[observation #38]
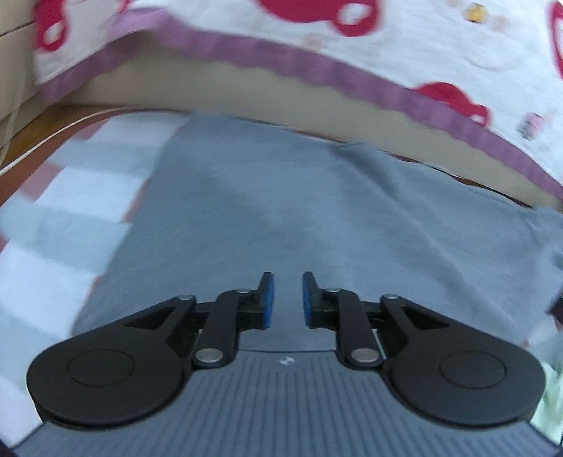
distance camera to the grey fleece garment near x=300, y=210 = 283mm.
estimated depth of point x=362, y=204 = 309mm.
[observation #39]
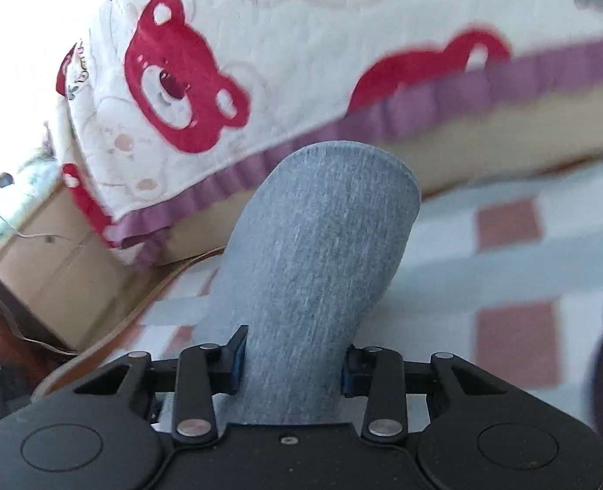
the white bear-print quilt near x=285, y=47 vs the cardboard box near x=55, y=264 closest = The white bear-print quilt.
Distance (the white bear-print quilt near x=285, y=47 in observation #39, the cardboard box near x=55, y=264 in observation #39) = 734mm.
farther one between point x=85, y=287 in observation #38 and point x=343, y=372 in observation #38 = Point x=85, y=287 in observation #38.
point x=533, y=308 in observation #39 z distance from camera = 212mm.
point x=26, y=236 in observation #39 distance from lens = 583mm.
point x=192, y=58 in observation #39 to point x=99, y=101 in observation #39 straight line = 275mm.
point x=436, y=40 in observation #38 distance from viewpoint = 290mm.
